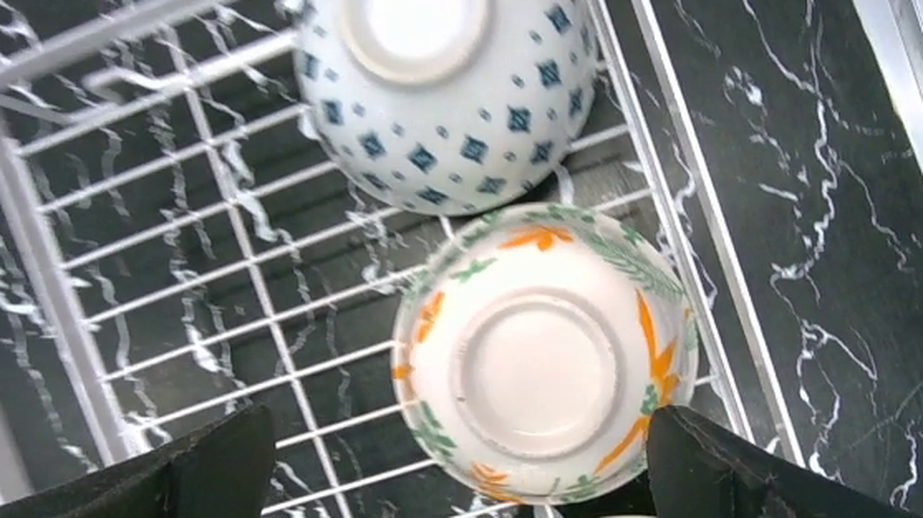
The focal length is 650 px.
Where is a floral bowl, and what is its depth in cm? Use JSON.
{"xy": [449, 52], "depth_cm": 20.4}
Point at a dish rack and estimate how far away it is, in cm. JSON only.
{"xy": [158, 98], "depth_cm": 31.9}
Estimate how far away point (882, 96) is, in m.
0.283
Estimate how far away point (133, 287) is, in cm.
33.0
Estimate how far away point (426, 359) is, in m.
0.228
